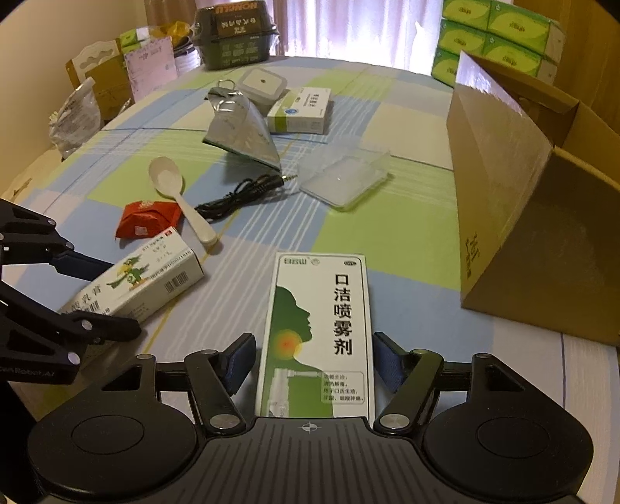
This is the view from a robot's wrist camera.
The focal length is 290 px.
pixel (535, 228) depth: 11 centimetres
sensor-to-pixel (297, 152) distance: 30 centimetres
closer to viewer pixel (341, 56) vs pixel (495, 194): Pixel (495, 194)
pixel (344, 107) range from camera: 38 centimetres
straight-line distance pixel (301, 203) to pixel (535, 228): 19 centimetres
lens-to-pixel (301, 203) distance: 25 centimetres
